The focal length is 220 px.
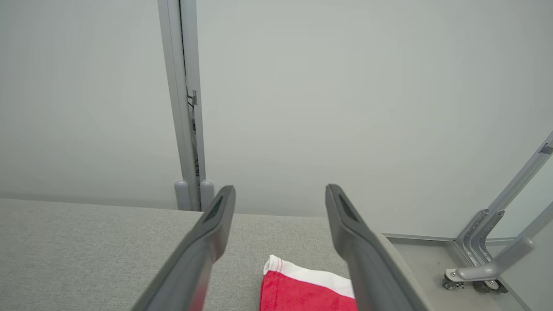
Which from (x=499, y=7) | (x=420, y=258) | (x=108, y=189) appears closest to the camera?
(x=499, y=7)

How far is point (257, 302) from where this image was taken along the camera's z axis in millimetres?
276

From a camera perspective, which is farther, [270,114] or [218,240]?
[270,114]

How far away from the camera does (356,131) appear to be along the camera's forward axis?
24.05 inches

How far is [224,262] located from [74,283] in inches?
6.98

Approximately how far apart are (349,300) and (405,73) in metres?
0.504

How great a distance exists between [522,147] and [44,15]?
127.2cm

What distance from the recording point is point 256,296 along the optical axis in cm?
28.1

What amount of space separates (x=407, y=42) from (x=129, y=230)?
654mm

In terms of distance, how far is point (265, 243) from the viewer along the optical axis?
35.6 cm

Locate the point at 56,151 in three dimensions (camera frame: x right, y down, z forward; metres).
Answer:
(-0.578, -0.010, 0.563)

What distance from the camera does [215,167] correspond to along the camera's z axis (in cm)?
65.3

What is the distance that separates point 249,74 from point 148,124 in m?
0.284

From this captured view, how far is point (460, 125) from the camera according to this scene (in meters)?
0.607

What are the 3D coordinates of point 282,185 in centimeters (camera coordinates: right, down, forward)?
(1.9, 9.3, 70.3)

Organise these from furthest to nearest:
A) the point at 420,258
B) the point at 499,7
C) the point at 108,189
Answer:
the point at 420,258 > the point at 108,189 > the point at 499,7

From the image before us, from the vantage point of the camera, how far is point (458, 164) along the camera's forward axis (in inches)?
26.86

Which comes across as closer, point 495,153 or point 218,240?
point 218,240

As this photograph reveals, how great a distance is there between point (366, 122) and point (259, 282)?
0.474 m

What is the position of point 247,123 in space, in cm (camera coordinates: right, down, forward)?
(-7.7, -8.2, 58.4)

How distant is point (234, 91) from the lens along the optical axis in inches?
21.15

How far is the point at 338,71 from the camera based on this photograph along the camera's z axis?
0.524 m
